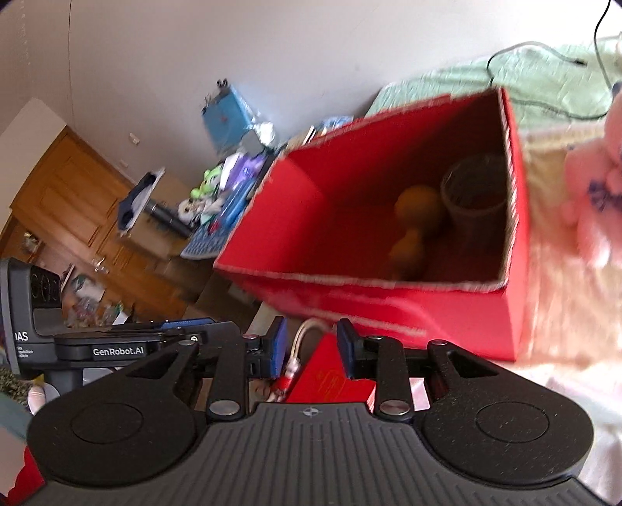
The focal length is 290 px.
How much farther the surface at column 261, row 76 is than the surface at column 341, row 303 from the camera: 56 cm.
The distance separating the surface at column 283, row 220 and the surface at column 155, row 142 is roughly 144 cm.
The Euclidean distance from the surface at column 96, row 263 to the surface at column 341, row 303 measures 260 cm.
Looking through the camera, the surface at column 228, row 307 is about 144 cm away.
Along the camera's viewing axis, the surface at column 266, row 285 is 26 cm out.
